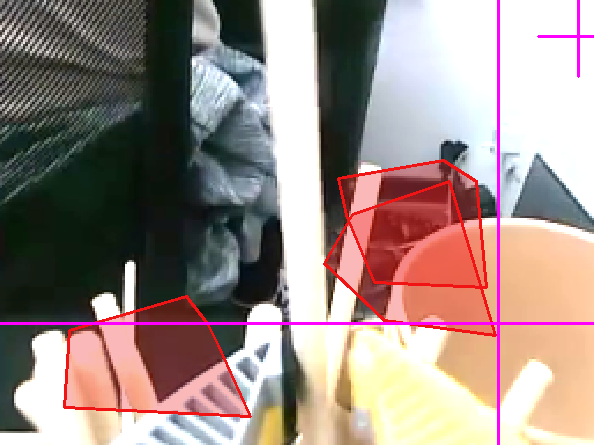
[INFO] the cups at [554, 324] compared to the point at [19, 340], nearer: The cups at [554, 324]
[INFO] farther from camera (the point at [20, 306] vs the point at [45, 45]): The point at [20, 306]
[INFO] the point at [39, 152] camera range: 57.7 cm
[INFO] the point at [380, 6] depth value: 128.2 cm
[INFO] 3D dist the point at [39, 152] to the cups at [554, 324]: 47.6 cm
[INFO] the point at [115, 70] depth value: 53.5 cm
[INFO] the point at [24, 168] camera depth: 58.3 cm
